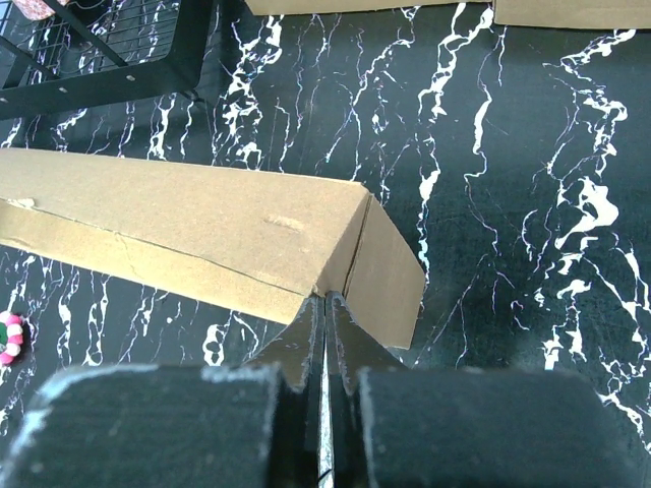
I'd like to know which is nearer the camera: the spot at pixel 4,196 or the spot at pixel 117,315. Reply in plain English. Answer: Weighing the spot at pixel 4,196 against the spot at pixel 117,315 for camera distance, the nearer is the spot at pixel 4,196.
What's farther from the viewpoint: the spot at pixel 253,17 or the spot at pixel 500,64? Reply in plain English. Answer: Of the spot at pixel 253,17 and the spot at pixel 500,64, the one farther from the camera is the spot at pixel 253,17.
Between the spot at pixel 4,196 and the spot at pixel 253,17, what's the distance? Reply in plain English. Answer: Between the spot at pixel 4,196 and the spot at pixel 253,17, the distance is 35.6 cm.
Guess how far the spot at pixel 271,87 is from the lens. Reply in plain English. Answer: The camera is separated from the spot at pixel 271,87 by 42.5 cm.
